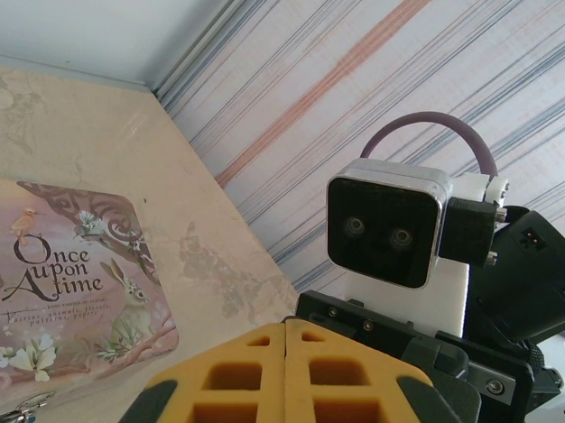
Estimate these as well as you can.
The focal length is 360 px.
distance from the surface at (209, 121) to the surface at (199, 105) - 4.5cm
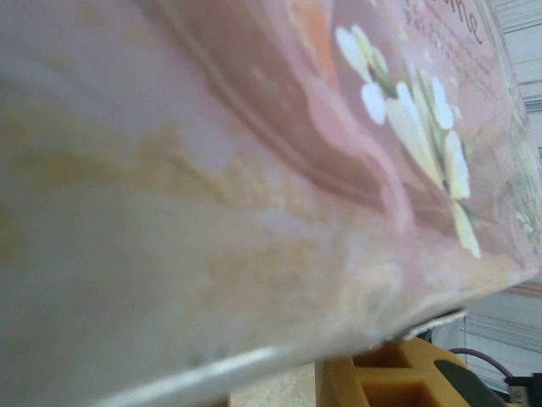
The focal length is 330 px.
distance from the surface at (365, 356) to the surface at (403, 21) - 9.8cm
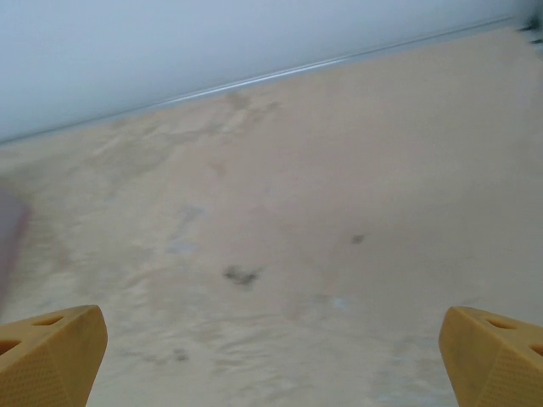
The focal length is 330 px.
distance from the surface at (53, 225) to the surface at (113, 75) - 25.3cm
